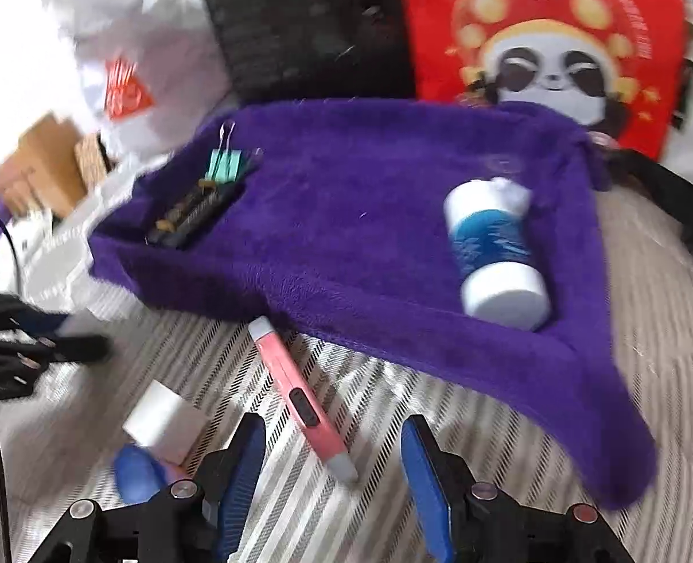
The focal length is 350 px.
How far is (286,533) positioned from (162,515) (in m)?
0.07

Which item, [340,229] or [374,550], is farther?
[340,229]

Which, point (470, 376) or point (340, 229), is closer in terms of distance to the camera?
point (470, 376)

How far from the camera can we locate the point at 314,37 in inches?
11.17

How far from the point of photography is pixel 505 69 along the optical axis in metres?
0.23

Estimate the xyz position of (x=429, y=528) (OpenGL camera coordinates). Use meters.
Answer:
(0.022, -0.060, -0.070)

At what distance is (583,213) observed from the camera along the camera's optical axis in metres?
0.16

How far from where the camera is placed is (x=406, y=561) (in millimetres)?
97

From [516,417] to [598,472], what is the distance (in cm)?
4.4

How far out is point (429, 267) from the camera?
0.18m

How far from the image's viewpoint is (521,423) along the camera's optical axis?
125 millimetres

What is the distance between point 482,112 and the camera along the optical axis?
239 millimetres

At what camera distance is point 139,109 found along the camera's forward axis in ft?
1.06

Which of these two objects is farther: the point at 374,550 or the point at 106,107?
the point at 106,107

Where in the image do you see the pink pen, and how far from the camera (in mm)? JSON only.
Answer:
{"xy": [303, 396], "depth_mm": 135}

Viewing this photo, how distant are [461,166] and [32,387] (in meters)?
0.30

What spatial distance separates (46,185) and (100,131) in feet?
1.70

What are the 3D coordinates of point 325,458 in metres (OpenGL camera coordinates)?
(-0.008, -0.066, -0.120)
